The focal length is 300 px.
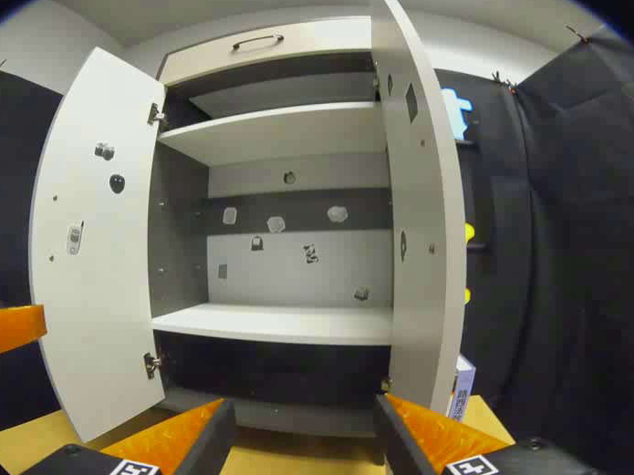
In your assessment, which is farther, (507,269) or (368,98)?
(507,269)

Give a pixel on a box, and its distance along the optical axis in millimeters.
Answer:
[462, 387], 438 millimeters

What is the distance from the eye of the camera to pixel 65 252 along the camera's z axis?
304 mm

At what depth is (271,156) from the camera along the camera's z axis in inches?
29.57

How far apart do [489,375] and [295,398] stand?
802 millimetres

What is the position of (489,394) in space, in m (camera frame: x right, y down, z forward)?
(0.694, 0.661, 0.836)

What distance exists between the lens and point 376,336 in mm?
414

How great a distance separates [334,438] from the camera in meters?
0.51

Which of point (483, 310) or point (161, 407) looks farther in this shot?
point (483, 310)

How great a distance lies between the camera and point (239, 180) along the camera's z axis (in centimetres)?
77.8

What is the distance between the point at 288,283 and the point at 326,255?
0.12 meters

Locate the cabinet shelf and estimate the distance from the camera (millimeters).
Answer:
(274, 323), 511 millimeters

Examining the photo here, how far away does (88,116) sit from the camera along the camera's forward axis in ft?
1.08

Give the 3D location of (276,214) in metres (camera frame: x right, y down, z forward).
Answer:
(-0.103, -0.068, 0.752)

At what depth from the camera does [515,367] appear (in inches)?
32.78

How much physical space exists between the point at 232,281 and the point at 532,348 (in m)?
1.08

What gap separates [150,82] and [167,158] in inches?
8.50

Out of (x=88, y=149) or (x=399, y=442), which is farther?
(x=88, y=149)

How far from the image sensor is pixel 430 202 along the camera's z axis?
21.3 cm
